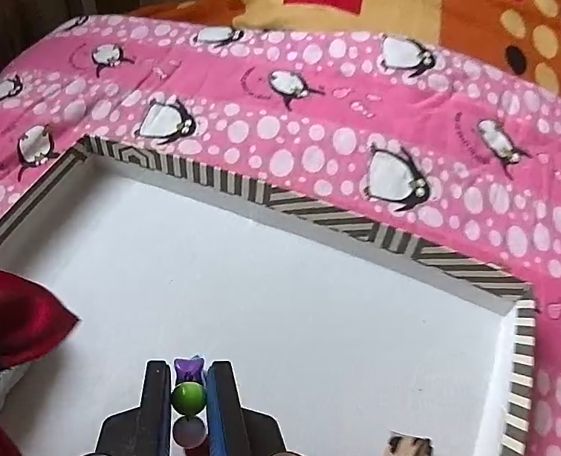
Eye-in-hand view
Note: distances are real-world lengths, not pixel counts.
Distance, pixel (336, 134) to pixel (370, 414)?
about 0.213 meters
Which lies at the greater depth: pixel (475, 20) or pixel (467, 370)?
pixel (475, 20)
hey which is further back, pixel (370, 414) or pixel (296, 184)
pixel (296, 184)
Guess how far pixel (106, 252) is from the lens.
about 0.286 meters
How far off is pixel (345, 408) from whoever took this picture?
about 0.234 meters
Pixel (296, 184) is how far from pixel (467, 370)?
about 0.179 meters
